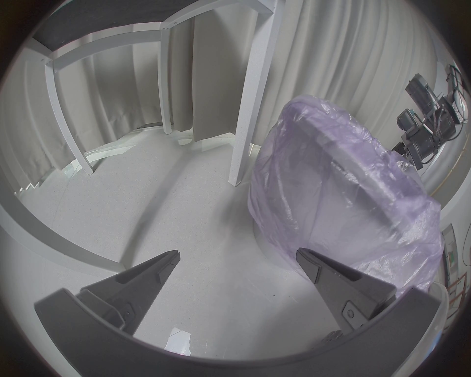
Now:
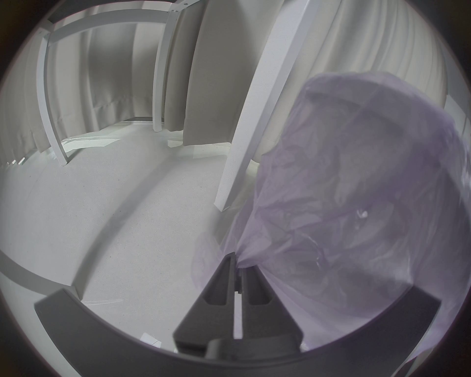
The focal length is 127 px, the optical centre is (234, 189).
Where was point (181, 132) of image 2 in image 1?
[190, 131]
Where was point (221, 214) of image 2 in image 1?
[235, 188]
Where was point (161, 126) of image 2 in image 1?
[171, 128]
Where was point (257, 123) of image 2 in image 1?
[250, 117]
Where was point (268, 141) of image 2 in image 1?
[264, 127]
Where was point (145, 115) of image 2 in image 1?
[154, 121]
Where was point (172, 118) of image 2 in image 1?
[181, 120]
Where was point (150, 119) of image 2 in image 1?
[160, 124]
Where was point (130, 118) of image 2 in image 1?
[141, 126]
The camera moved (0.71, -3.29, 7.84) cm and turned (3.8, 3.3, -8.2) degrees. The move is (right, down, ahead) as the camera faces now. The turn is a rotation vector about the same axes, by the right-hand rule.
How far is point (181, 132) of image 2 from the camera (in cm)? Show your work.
In image 1: (190, 131)
Lens distortion: too large to triangulate
Depth ≈ 41.1 cm
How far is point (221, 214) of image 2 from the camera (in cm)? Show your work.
In image 1: (235, 188)
Lens distortion: small
Corrected for the turn = (235, 188) rotated by (-3.8, -3.3, 8.2) degrees = (227, 196)
Parallax in y = 196 − 214 = -18 px
Pixels from centre = 196 − 189 = 7 px
Depth = (focal length × move down − pixels from centre × move ahead) / parallax = (127 × (-3.29) − 7 × 7.84) / (-18) = (-417.83 − 54.88) / (-18) = -472.71 / (-18) = 26.3 cm
